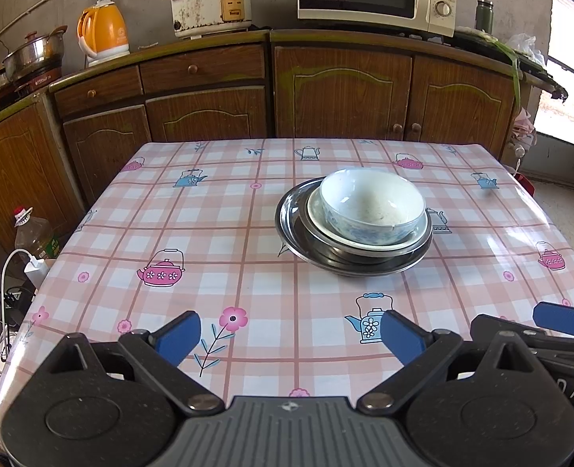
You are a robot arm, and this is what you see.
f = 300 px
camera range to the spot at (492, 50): 56 cm
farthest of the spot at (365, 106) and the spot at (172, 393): the spot at (365, 106)
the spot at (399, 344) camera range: 12 cm
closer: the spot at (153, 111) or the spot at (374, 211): the spot at (374, 211)
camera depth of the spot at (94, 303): 30 cm
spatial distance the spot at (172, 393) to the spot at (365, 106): 79 cm
